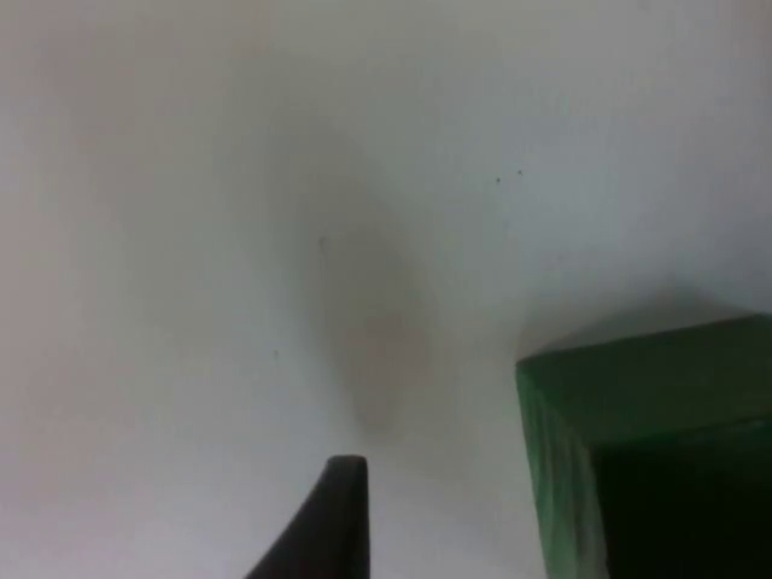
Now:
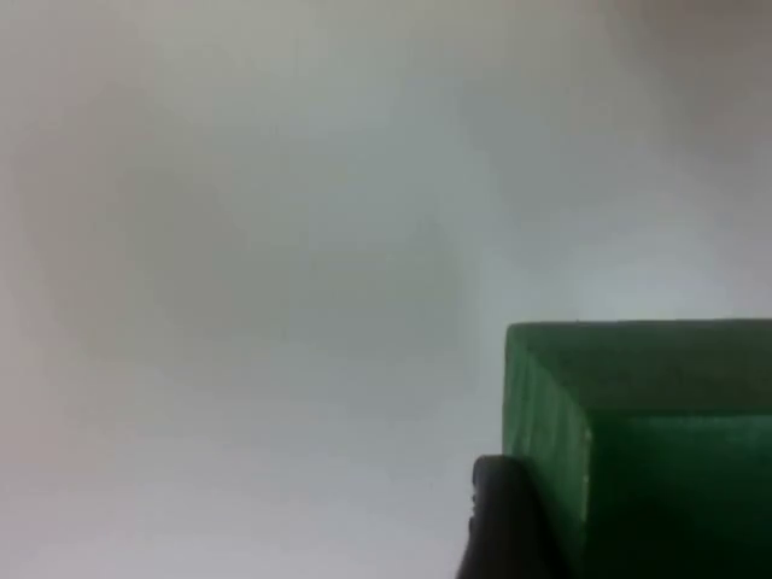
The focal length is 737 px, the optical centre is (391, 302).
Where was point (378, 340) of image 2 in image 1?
[430, 363]
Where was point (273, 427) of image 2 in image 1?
[262, 498]
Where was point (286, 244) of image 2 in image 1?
[278, 205]
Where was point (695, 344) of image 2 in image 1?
on the gripper
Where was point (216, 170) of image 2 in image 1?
[156, 77]
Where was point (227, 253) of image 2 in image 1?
[180, 221]
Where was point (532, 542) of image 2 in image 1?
on the gripper
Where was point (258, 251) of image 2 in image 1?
[232, 218]
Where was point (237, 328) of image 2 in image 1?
[200, 344]
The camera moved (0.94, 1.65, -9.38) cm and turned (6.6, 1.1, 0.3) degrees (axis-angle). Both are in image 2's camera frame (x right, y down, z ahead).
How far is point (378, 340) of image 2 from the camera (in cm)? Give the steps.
Same point in image 1: (430, 363)
Lens distortion: small
Corrected for the turn = (430, 363) rotated by (-6.6, -1.1, -0.3) degrees = (417, 449)
Shift in y = 449 - 340 = 109 px
Pixels from centre = 449 - 302 = 147 px
Depth = (focal length * move down - pixels from centre * move ahead) / shift = (737 * 1.65 - 147 * (-9.38)) / 109 = (1216.05 - (-1378.86)) / 109 = 2594.91 / 109 = 23.8 cm
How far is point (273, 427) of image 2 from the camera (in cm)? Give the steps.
Same point in image 1: (262, 498)
Lens distortion: small
Corrected for the turn = (262, 498) rotated by (-6.6, -1.1, -0.3) degrees = (243, 594)
Shift in y = 594 - 427 = 167 px
Pixels from centre = 594 - 302 = 292 px
Depth = (focal length * move down - pixels from centre * move ahead) / shift = (737 * 1.65 - 292 * (-9.38)) / 167 = (1216.05 - (-2738.96)) / 167 = 3955.01 / 167 = 23.7 cm
